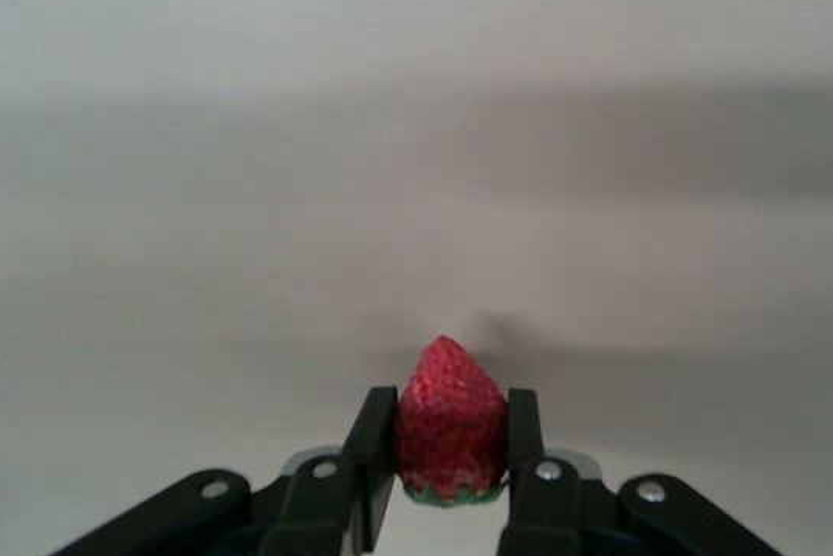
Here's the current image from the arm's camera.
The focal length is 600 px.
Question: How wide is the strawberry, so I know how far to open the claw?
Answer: 2.7 cm

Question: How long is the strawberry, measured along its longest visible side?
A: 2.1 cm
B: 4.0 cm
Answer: B: 4.0 cm

